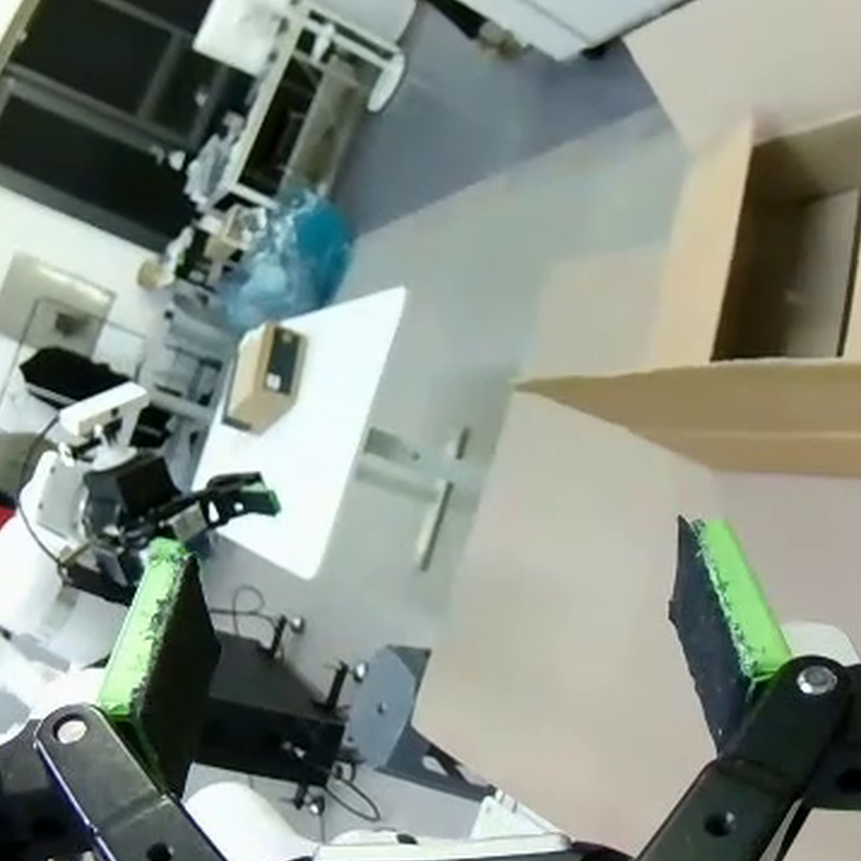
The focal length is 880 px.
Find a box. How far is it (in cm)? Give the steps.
Position in the image: (265, 378)
Edge pixels: (255, 430), (276, 326)
Span in the image = √((276 − 255)² + (430 − 326)²) = 106 px
True span ≈ 24.8 cm
Depth = focal length × true span ÷ span in the image = 880 × 24.8 ÷ 106 = 205.9 cm
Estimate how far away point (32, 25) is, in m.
5.54
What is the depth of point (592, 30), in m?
2.86
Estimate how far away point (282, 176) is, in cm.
509.1
